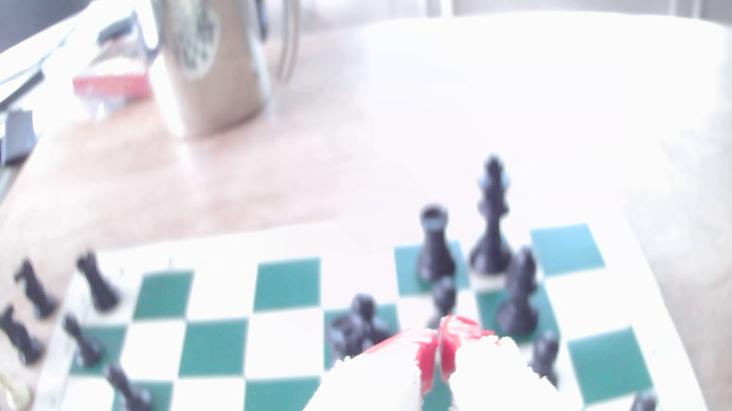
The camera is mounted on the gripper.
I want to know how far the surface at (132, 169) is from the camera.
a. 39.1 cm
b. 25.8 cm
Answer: a.
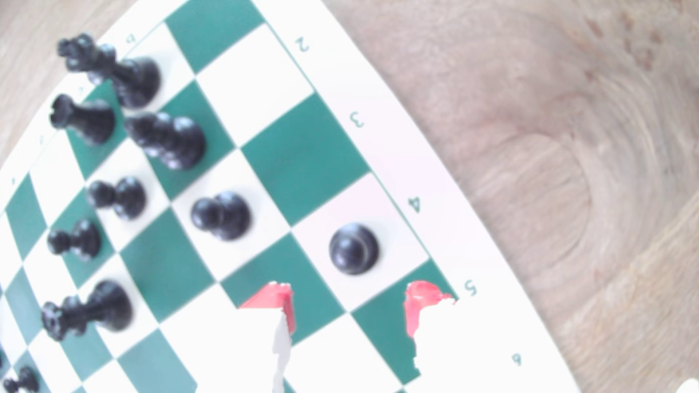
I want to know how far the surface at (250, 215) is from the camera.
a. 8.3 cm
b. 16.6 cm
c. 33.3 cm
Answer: b.
